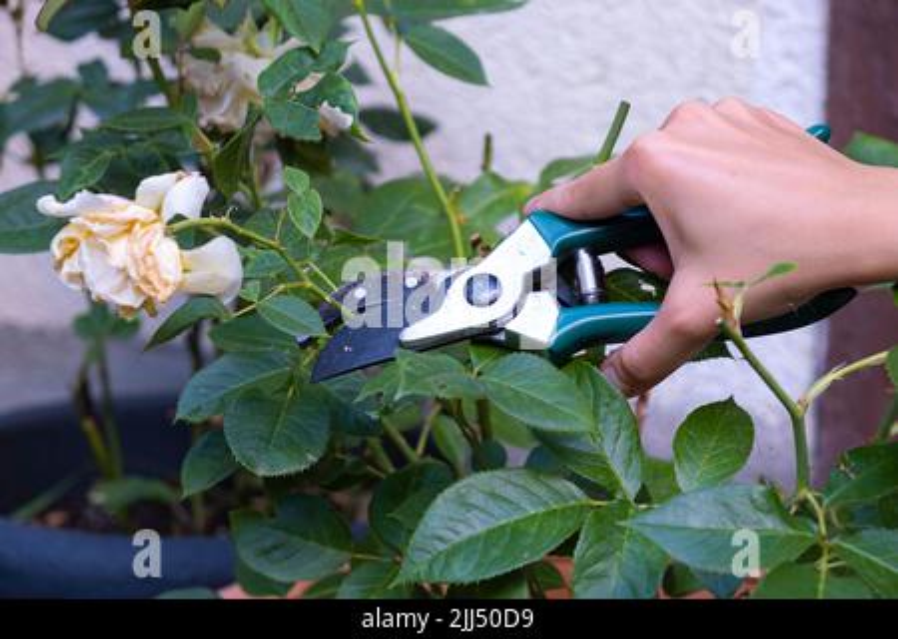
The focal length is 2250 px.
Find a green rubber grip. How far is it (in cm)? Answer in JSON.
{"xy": [637, 316], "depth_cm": 81.3}
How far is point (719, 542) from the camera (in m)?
0.728
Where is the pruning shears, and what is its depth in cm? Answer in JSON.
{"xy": [519, 298], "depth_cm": 82.7}
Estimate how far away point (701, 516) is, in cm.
73.4
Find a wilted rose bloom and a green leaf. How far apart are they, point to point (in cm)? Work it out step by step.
Wilted rose bloom: pixel (140, 246), depth ≈ 78.6 cm
Green leaf: pixel (493, 526), depth ≈ 76.4 cm
Gap across the image ≈ 15.6 cm
Depth gap = 78.6 − 76.4 = 2.2 cm
Distance = √(gap across the image² + depth gap²) = √(15.6² + 2.2²) = 15.8 cm
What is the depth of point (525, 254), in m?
0.839
